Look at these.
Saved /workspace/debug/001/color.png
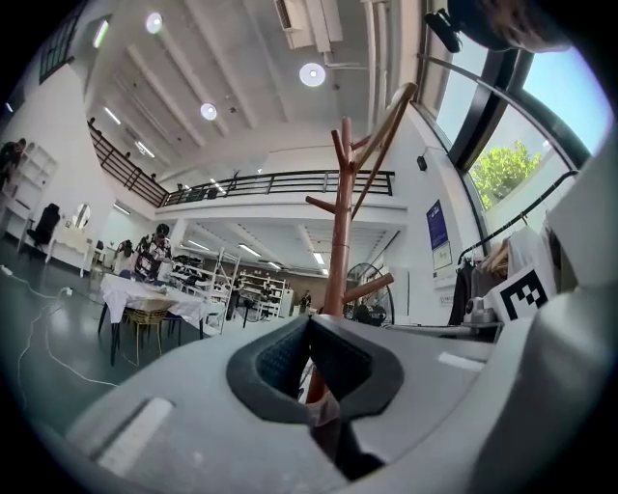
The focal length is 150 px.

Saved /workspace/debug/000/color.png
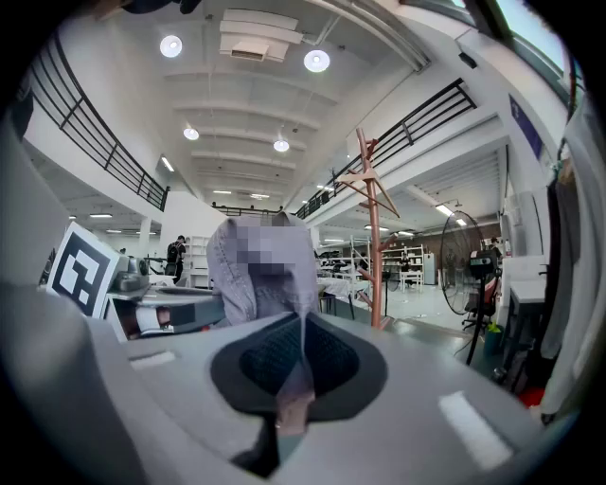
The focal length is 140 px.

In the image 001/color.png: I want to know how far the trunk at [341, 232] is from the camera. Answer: 0.8 feet
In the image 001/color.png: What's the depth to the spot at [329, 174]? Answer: 9.6 feet
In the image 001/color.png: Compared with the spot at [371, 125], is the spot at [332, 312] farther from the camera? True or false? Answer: false
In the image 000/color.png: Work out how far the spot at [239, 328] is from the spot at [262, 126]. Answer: 19.7 feet
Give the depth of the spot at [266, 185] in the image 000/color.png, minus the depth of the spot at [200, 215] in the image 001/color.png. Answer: 13.1 feet
